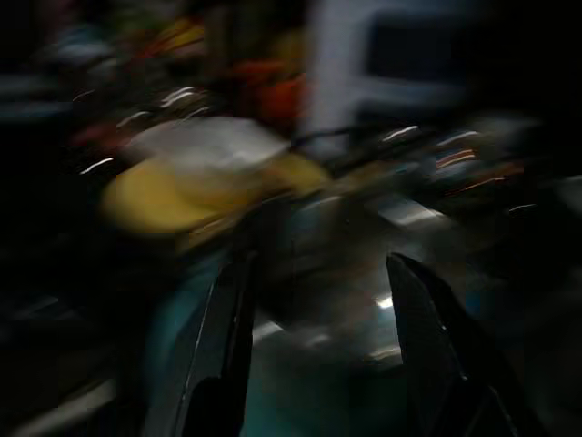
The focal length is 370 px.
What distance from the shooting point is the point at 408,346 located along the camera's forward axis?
9.2cm

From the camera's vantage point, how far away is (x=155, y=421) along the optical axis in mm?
61

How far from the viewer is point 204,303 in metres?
0.083

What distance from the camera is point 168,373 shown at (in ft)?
0.224

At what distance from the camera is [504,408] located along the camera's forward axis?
61 millimetres

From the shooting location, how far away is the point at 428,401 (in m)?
0.077

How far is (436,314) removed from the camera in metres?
0.081

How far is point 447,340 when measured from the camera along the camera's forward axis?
7.4 centimetres
